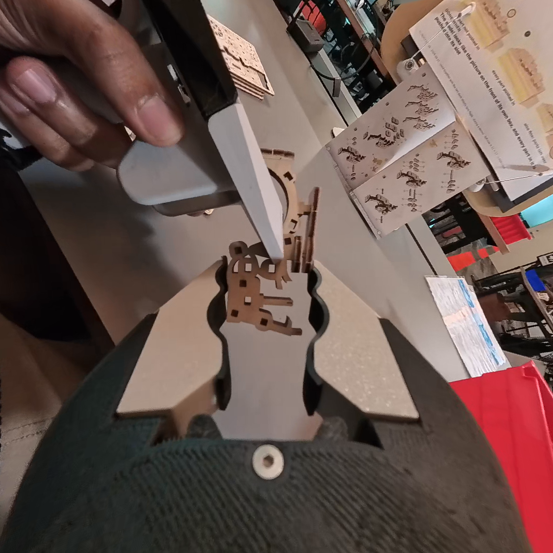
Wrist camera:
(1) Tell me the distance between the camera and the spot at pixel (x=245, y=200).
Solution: 10.9 centimetres.
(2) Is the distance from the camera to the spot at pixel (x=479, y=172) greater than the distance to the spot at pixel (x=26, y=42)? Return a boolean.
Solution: True
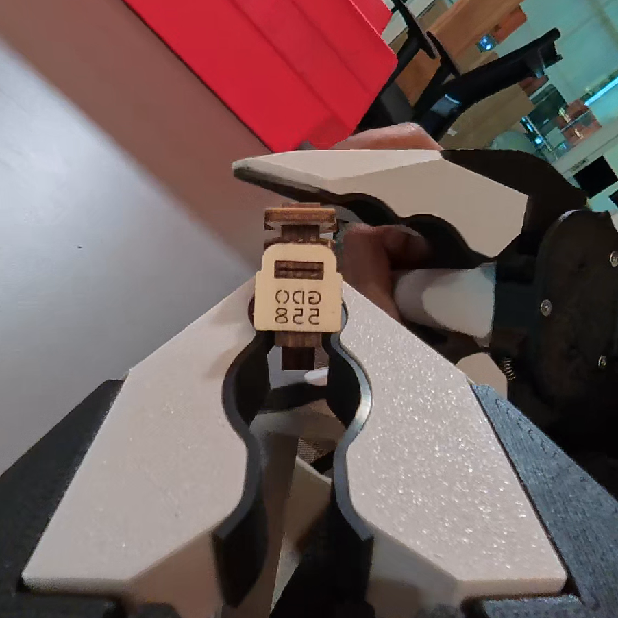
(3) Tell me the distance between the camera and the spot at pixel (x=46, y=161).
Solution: 21.3 centimetres.
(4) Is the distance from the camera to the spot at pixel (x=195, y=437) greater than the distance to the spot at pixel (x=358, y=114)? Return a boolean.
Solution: False
